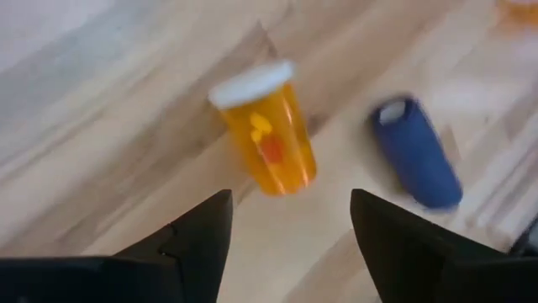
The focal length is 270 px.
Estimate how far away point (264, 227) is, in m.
0.203
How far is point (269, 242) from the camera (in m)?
0.207
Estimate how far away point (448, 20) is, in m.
0.242
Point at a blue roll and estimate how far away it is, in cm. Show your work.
Location: (404, 131)
Edge pixels: (394, 166), (440, 143)
Size in the image = √((440 − 394)² + (166 − 143)²) = 51 px
Physical size ≈ 3.7 cm
Distance from the camera = focal length × physical size ÷ size in the image = 270 × 3.7 ÷ 51 = 19.6 cm
